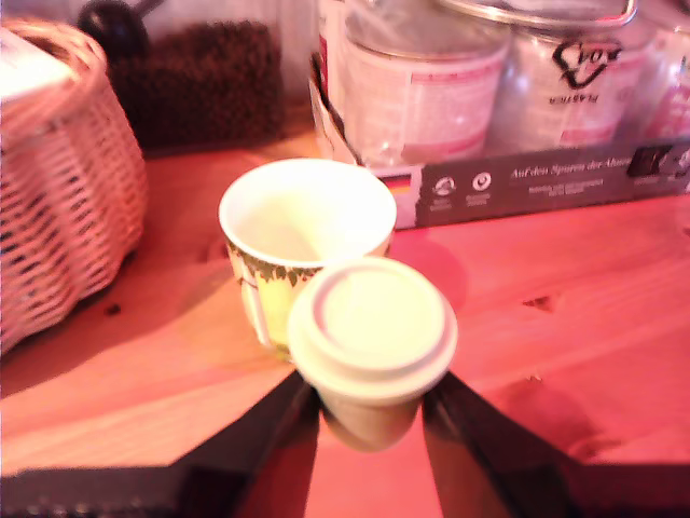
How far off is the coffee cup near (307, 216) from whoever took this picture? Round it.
It's about 27 centimeters away.
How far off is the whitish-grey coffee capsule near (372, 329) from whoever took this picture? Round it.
It's about 10 centimeters away.
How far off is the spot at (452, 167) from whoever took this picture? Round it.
It's about 31 centimeters away.
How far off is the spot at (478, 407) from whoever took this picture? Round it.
It's about 10 centimeters away.
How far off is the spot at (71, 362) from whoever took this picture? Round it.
It's about 25 centimeters away.
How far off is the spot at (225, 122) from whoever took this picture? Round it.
It's about 40 centimeters away.
